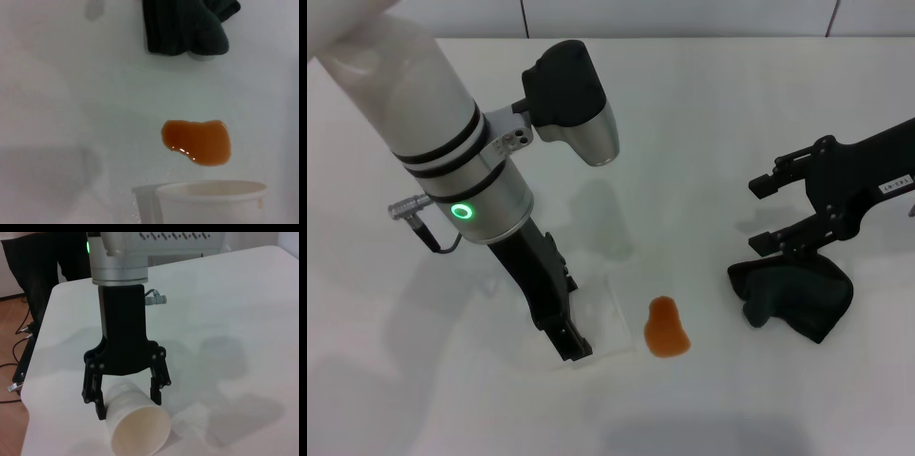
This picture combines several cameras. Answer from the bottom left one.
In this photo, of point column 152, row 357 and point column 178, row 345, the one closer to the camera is point column 152, row 357.
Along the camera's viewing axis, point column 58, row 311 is 63.5 cm out.
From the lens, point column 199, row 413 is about 38.4 cm away.
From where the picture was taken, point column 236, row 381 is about 42.1 cm away.
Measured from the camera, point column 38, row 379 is 47.1 cm away.
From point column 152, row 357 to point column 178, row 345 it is 20.3 cm.
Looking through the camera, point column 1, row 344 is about 204.6 cm away.
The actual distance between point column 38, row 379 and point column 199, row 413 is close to 26.8 cm.
